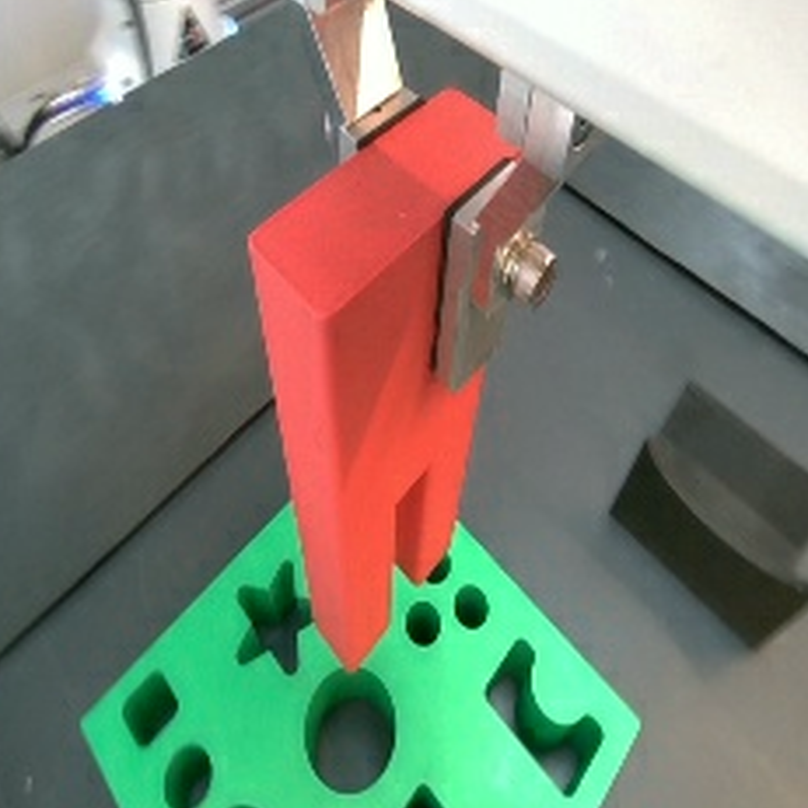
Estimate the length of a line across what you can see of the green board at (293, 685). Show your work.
Physical size ≈ 29.3 cm
Endpoints: (110, 685), (610, 685)
Size in pixels = 610 − 110 = 500 px
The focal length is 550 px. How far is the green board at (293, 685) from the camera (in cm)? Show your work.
Depth = focal length × physical size / size in pixels = 550 × 29.3 / 500 = 32.2 cm
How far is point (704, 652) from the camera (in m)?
0.376
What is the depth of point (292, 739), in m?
0.305
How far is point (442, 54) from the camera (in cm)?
46.7
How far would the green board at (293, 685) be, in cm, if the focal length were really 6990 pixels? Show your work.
Depth = focal length × physical size / size in pixels = 6990 × 29.3 / 500 = 409.6 cm
